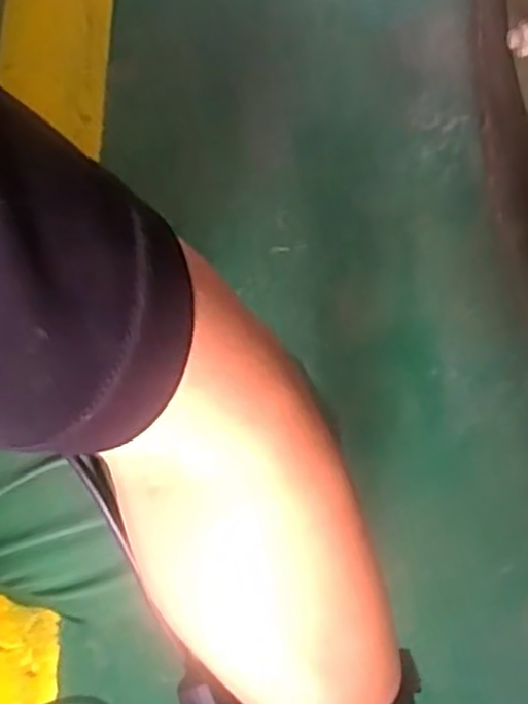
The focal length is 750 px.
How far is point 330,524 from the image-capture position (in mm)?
262

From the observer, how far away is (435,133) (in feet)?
2.637

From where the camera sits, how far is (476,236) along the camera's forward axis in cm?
75.0

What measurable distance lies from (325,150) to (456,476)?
373mm

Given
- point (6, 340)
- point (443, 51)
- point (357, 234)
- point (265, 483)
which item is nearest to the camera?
point (6, 340)

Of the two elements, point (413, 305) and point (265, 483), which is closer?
point (265, 483)

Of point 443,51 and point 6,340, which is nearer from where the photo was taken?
point 6,340

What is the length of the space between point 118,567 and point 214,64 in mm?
678

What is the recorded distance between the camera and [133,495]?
269 mm

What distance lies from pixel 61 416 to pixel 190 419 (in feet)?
0.142

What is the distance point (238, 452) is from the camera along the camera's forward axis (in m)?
0.246

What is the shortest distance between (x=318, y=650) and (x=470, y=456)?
41.9 cm

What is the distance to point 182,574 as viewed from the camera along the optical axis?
0.915ft

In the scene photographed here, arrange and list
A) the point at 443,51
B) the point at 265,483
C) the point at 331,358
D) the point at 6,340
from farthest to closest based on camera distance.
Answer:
the point at 443,51
the point at 331,358
the point at 265,483
the point at 6,340

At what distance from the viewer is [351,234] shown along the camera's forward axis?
2.523ft

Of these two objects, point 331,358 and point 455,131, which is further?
point 455,131

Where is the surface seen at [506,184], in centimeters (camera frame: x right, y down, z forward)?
(22.4, -15.3, 68.0)

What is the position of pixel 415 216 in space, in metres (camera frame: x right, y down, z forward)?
(0.157, -0.138, 0.770)

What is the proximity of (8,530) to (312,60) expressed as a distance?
66.3 centimetres

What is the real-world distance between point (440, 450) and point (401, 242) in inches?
8.86

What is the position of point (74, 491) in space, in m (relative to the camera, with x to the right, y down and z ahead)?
(-0.081, 0.061, 0.334)

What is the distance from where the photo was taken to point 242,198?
2.602 ft

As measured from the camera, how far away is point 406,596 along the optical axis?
61.1 centimetres
